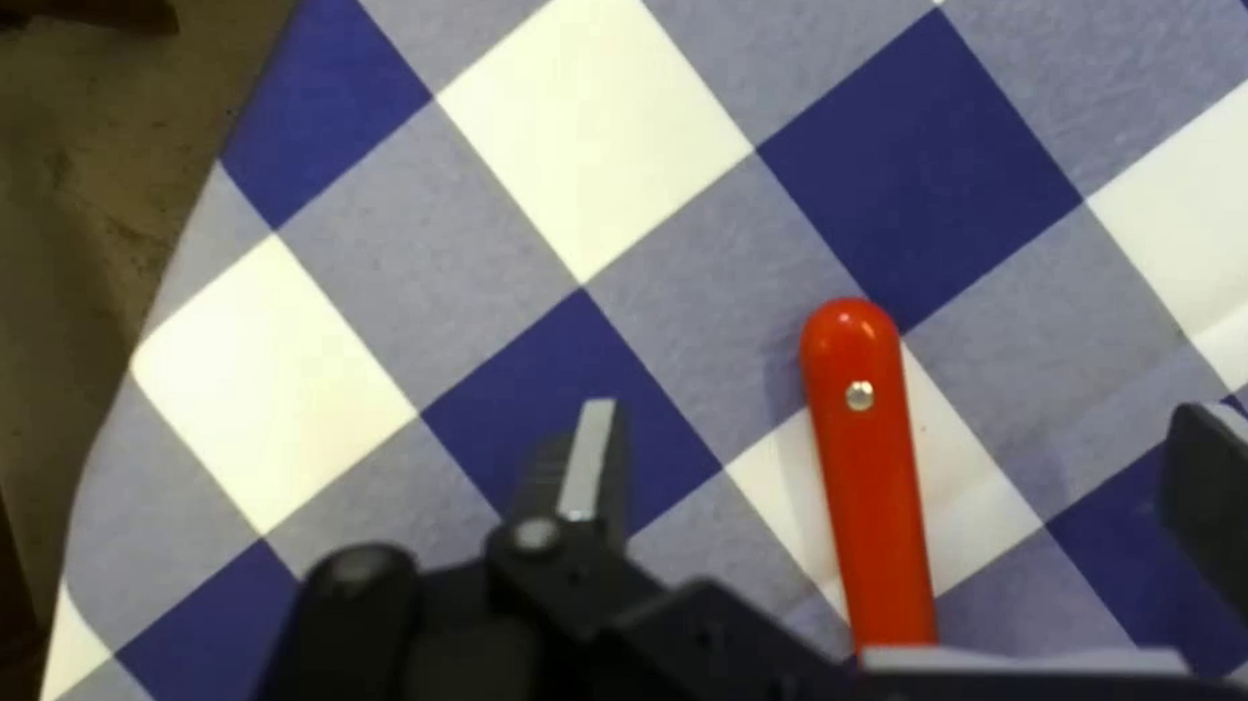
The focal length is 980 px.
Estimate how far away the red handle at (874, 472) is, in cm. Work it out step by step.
Physical size ≈ 1.6 cm
Edges: (823, 479), (915, 467)
Apparent size = √((915 − 823)² + (479 − 467)²) = 93 px
Depth = focal length × physical size / apparent size = 980 × 1.6 / 93 = 16.9 cm
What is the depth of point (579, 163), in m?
0.18
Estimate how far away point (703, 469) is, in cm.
18.3
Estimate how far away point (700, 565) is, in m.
0.18
